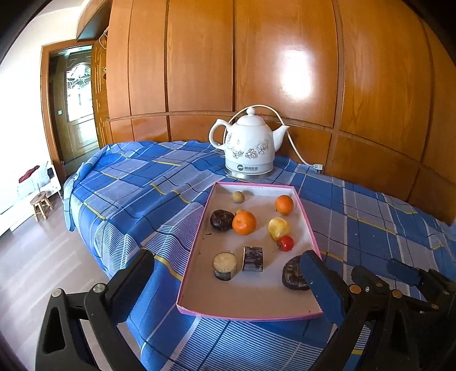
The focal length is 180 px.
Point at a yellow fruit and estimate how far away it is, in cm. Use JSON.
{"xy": [278, 227], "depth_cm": 28.8}
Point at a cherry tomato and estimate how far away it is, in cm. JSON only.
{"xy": [285, 242], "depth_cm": 26.1}
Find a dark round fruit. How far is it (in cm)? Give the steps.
Pixel: (221, 218)
Opposite edges: (210, 218), (232, 222)
Span in pixels = √((232 − 210)² + (222 − 218)²) = 22 px
Actual span ≈ 3.9 cm
Distance = focal length × actual span ÷ span in pixels = 180 × 3.9 ÷ 22 = 31.9 cm
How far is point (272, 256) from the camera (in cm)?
26.3
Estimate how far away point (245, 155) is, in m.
0.46
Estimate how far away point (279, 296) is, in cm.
20.3
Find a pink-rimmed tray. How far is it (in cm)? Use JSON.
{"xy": [252, 295], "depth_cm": 20.8}
